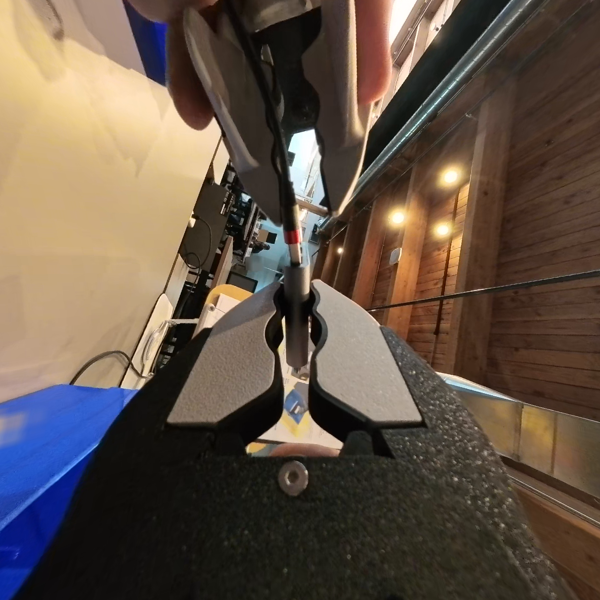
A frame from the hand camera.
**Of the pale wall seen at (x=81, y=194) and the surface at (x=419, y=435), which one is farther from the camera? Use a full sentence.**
Comparing the surface at (x=419, y=435) with the pale wall seen at (x=81, y=194), the object at greater depth is the pale wall seen at (x=81, y=194).

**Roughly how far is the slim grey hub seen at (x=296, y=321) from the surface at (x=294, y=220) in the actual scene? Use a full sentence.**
The vector from the slim grey hub seen at (x=296, y=321) to the surface at (x=294, y=220) has a length of 4 centimetres.

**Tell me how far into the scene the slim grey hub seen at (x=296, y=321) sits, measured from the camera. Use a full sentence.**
The slim grey hub seen at (x=296, y=321) lies at roughly 11 centimetres from the camera.

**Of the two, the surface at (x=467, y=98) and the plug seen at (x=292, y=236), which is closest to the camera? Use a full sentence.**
Of the surface at (x=467, y=98) and the plug seen at (x=292, y=236), the lower depth value goes to the plug seen at (x=292, y=236).

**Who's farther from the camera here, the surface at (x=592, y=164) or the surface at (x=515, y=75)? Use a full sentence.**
Comparing the surface at (x=592, y=164) with the surface at (x=515, y=75), the object at greater depth is the surface at (x=515, y=75).

